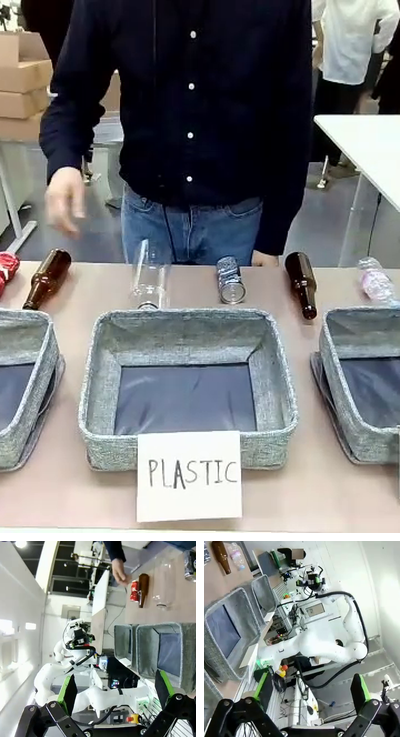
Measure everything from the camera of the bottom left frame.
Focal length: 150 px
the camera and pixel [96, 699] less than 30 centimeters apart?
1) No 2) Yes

1)

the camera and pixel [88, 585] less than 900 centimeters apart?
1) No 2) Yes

2)

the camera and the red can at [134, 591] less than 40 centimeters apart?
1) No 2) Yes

1)

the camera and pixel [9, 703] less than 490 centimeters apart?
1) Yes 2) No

1)

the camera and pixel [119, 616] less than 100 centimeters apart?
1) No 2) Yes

1)

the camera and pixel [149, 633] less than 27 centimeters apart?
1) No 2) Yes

1)

